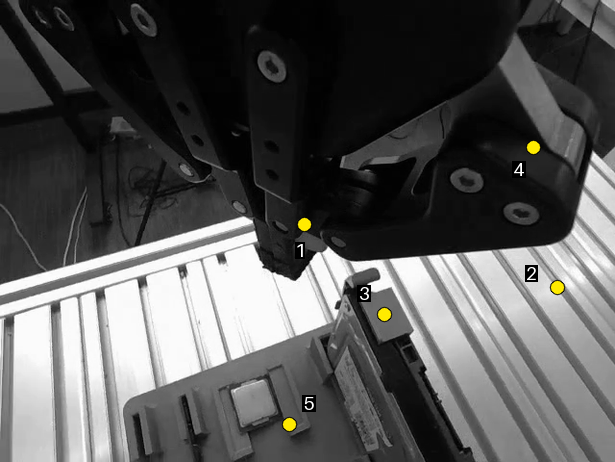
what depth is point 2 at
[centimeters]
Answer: 39.5 centimetres
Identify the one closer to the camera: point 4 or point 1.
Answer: Point 4
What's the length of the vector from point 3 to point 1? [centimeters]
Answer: 10.2 centimetres
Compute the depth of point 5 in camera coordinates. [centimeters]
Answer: 30.1 centimetres
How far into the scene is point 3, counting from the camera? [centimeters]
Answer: 20.1 centimetres
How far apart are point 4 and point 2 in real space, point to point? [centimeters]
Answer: 39.9 centimetres
